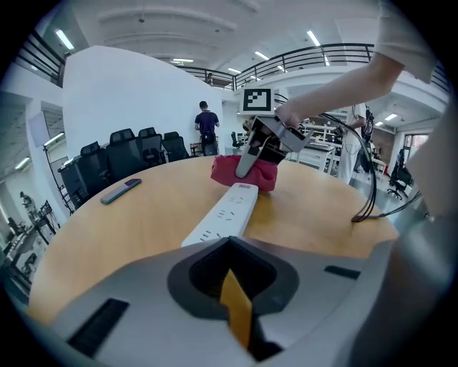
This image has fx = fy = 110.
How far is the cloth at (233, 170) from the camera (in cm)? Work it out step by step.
Real span ~ 14.8 cm
Opposite edges: (211, 167), (276, 176)
Span in pixels = sqrt((276 - 211)**2 + (176 - 167)**2) = 66 px
Distance from the camera = focal length * real span / span in pixels = 110 * 14.8 / 66 = 24.7 cm
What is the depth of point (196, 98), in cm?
231.7
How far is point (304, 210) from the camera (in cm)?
19.9
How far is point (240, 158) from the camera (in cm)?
24.0
